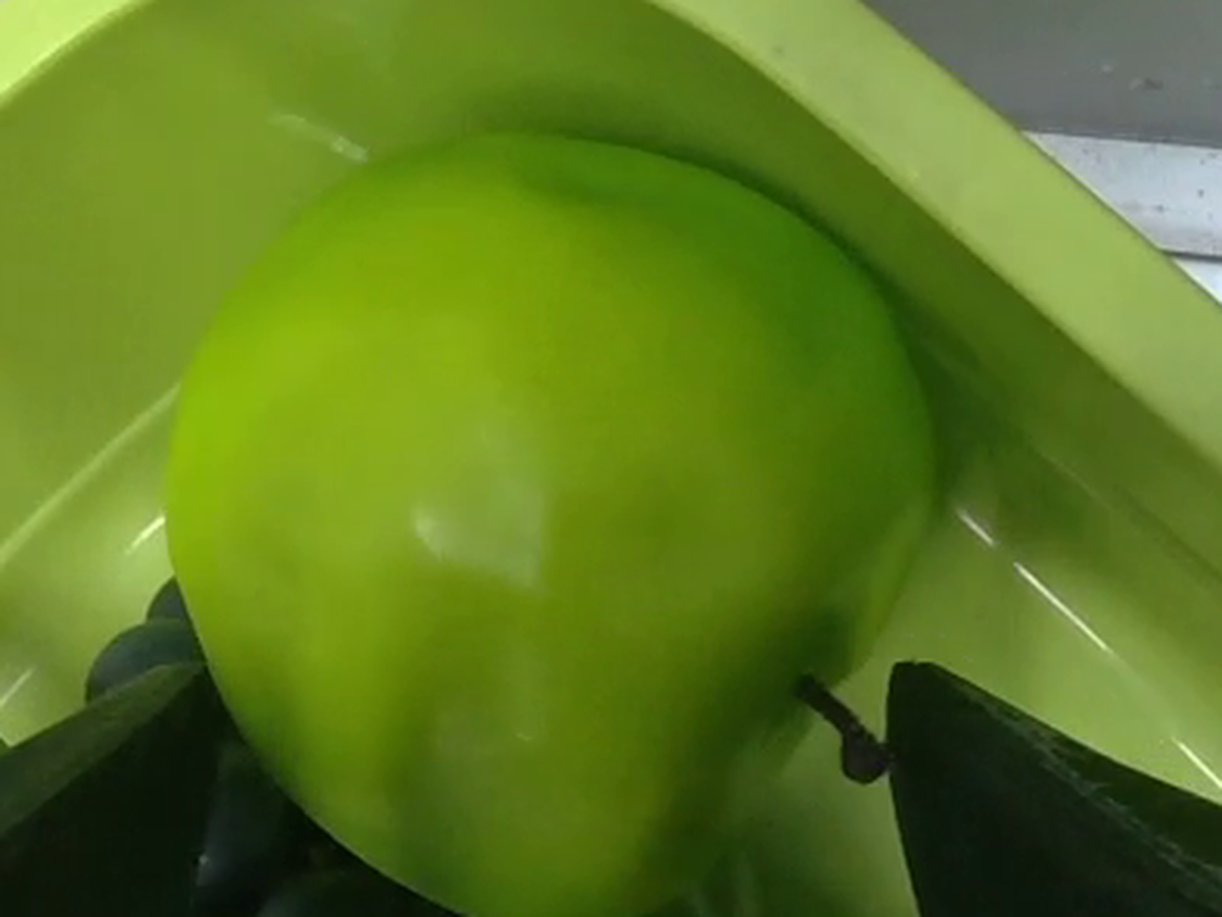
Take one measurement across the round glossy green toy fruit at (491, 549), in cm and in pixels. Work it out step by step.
Actual size ≈ 7.1 cm
Endpoints: (303, 803), (755, 194)
Apparent size = √((755 − 303)² + (803 − 194)²) = 758 px
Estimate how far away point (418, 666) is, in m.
0.12
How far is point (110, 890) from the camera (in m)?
0.11
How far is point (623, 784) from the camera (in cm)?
11.9
